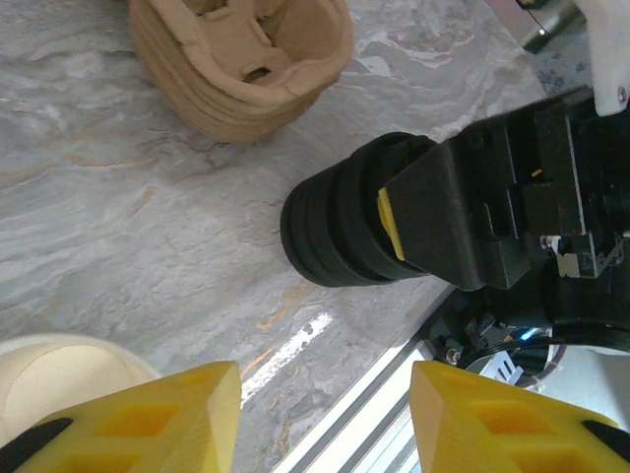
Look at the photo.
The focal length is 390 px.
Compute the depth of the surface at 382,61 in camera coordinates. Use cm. 35.7 centimetres
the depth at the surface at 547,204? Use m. 0.129 metres
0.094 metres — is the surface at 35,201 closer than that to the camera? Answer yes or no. no
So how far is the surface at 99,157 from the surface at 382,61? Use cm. 25.5 centimetres
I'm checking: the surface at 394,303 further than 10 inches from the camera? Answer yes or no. yes
